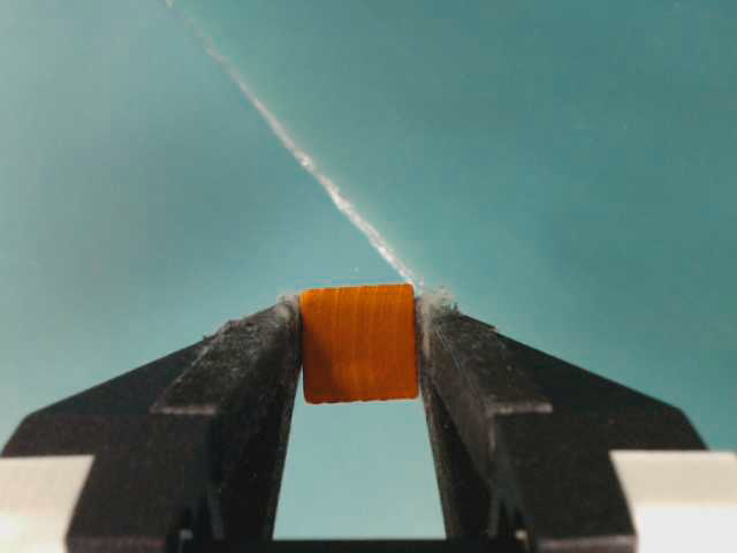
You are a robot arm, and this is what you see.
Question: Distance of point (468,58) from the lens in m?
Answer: 0.327m

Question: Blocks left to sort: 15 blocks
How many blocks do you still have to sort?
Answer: 15 blocks

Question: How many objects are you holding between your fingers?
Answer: Just one

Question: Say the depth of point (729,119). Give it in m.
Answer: 0.311m

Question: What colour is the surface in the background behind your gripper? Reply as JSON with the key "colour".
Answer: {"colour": "teal"}

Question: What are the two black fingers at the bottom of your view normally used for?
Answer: Gripping and holding objects

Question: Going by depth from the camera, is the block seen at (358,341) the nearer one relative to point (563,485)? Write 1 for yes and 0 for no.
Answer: 0

